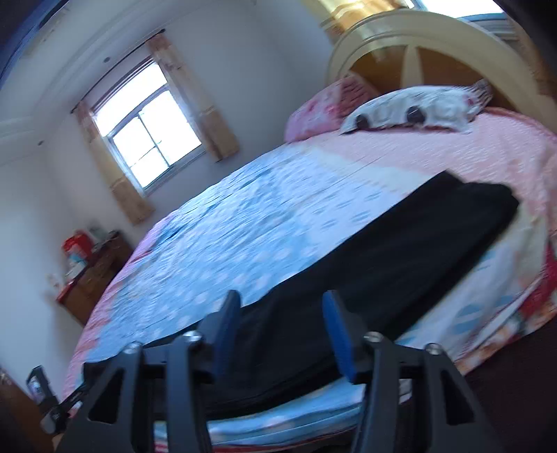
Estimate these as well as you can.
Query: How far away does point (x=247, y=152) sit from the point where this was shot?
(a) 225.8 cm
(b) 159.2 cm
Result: (a)
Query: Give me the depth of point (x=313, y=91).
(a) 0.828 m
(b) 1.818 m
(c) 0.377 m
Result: (b)
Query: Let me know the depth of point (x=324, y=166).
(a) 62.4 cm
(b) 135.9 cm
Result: (a)
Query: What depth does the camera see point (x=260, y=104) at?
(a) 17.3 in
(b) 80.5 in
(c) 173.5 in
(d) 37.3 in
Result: (b)
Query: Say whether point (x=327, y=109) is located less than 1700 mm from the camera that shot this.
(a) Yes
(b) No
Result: (a)
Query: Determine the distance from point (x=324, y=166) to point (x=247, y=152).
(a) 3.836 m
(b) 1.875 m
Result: (b)
